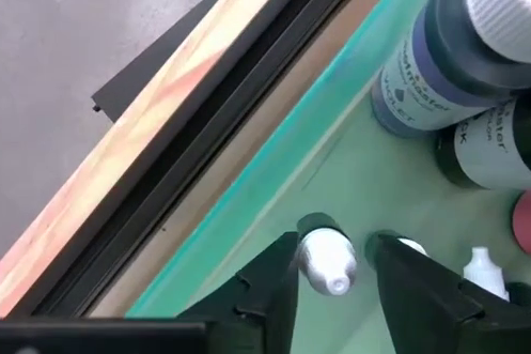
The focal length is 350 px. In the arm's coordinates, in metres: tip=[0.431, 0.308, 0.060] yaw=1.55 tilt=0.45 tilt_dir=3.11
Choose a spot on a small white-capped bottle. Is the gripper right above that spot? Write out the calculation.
Small white-capped bottle: pixel (326, 261)
Going straight down, the gripper lands at: (344, 251)
Error right in the picture ≈ -0.006 m
Error up in the picture ≈ -0.002 m
Picture right, in the arm's axes = (cos(yaw), sin(yaw)) = (cos(1.55), sin(1.55)) = (0.021, 1.000)
Picture up, in the arm's axes = (-sin(yaw), cos(yaw)) = (-1.000, 0.021)
Move = error right × picture right + error up × picture up = -0.006 × (0.021, 1.000) + (-0.002) × (-1.000, 0.021) = (0.002, -0.006) m
Goal = tip + move = (0.431, 0.308) + (0.002, -0.006) = (0.433, 0.302) m
Length of the move = √(0.002² + (-0.006)²) = 0.006 m
Lined up (within 0.02 m)? 0.006 < 0.02, so yes
